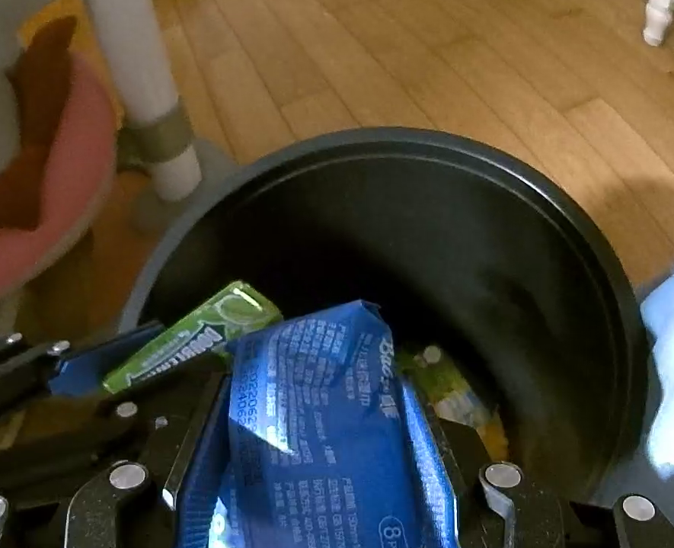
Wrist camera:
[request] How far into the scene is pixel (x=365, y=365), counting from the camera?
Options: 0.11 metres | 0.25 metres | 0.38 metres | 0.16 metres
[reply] 0.11 metres
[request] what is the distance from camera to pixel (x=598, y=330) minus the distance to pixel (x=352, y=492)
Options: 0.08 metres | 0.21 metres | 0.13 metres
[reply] 0.13 metres
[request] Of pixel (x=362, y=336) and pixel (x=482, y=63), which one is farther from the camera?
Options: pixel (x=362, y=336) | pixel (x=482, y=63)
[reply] pixel (x=482, y=63)
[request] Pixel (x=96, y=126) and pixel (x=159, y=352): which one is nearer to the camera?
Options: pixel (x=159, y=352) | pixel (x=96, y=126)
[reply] pixel (x=159, y=352)
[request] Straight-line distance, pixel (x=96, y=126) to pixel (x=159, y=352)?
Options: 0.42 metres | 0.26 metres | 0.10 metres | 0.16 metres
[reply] 0.42 metres
